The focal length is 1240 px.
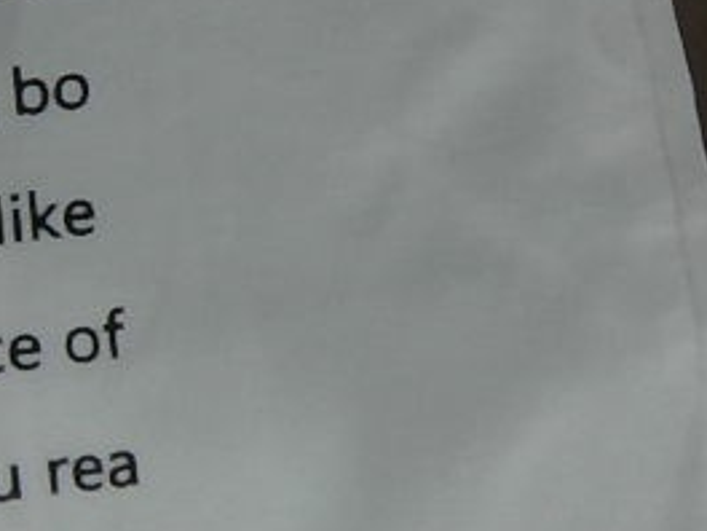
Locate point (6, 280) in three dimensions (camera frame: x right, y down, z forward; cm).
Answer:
(-6.2, 0.2, 22.9)

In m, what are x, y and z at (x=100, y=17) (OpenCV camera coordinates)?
(-0.045, -0.045, 0.226)

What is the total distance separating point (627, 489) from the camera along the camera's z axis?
20.7cm

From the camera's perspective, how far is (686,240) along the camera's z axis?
0.20 meters

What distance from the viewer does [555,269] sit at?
21.1cm

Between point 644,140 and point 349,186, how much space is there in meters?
0.05

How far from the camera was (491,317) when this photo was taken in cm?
21.3

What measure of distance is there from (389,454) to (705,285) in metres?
0.06

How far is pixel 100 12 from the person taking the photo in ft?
0.74

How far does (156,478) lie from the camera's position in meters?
0.22

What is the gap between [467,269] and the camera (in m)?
0.21

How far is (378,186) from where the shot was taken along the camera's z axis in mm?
217

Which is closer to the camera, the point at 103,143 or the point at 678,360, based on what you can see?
the point at 678,360

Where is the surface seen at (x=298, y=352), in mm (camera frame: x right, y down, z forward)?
(-9, 15, 219)

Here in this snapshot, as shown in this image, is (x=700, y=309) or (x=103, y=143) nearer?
(x=700, y=309)

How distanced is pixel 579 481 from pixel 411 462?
0.03 m

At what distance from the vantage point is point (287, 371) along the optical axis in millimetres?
220

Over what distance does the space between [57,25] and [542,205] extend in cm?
9.3

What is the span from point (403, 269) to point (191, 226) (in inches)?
1.52

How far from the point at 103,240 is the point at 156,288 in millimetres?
13
